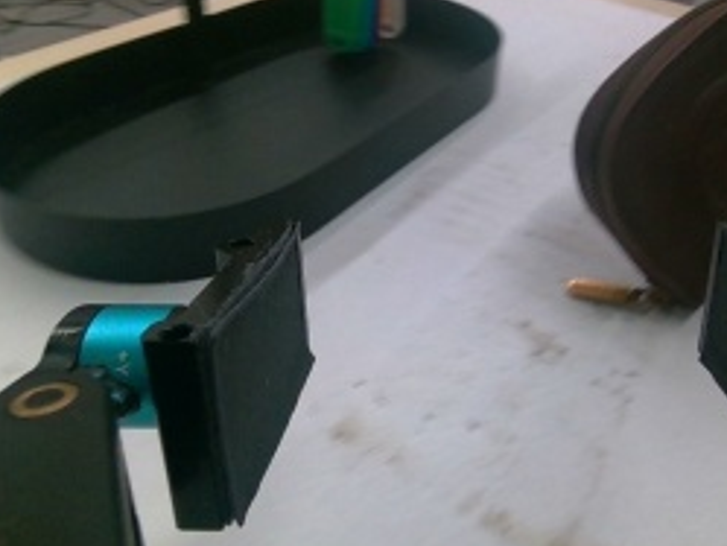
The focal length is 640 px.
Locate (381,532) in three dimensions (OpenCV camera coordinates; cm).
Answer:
(0.5, 6.9, 17.0)

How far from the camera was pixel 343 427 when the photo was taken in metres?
0.196

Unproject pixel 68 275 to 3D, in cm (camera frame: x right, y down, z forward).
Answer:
(-10.7, 0.1, 25.0)

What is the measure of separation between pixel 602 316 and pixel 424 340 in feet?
0.226

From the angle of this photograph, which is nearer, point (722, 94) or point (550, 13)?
point (722, 94)

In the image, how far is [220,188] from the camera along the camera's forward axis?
0.959ft

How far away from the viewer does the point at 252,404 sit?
8.9 centimetres

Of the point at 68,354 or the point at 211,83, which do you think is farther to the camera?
the point at 211,83

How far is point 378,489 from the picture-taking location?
7.07 inches

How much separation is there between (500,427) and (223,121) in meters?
0.226

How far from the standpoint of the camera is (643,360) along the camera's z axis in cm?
21.3

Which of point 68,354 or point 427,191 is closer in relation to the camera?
point 68,354

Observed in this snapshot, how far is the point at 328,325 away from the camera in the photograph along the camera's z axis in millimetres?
229

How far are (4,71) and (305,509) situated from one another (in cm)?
35.0

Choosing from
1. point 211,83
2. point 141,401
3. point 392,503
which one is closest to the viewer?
point 141,401

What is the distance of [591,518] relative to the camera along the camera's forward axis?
0.556 ft

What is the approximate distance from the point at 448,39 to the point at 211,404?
0.380 m

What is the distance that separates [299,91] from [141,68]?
0.269 ft

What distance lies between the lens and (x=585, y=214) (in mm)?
280

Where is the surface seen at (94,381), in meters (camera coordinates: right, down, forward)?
(-0.029, 0.012, 0.075)

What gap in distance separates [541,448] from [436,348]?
0.050 metres

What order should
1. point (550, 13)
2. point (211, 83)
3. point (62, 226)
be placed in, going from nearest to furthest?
1. point (62, 226)
2. point (211, 83)
3. point (550, 13)

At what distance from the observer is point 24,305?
239 mm
